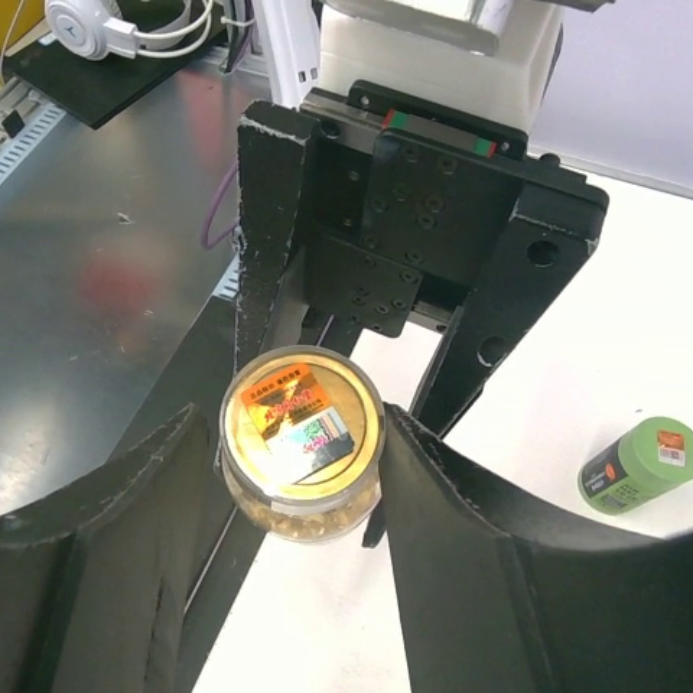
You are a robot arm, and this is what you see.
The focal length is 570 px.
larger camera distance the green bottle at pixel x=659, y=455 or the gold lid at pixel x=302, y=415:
green bottle
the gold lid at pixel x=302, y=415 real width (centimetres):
3.8
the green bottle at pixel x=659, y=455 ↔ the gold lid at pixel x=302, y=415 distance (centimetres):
37.4
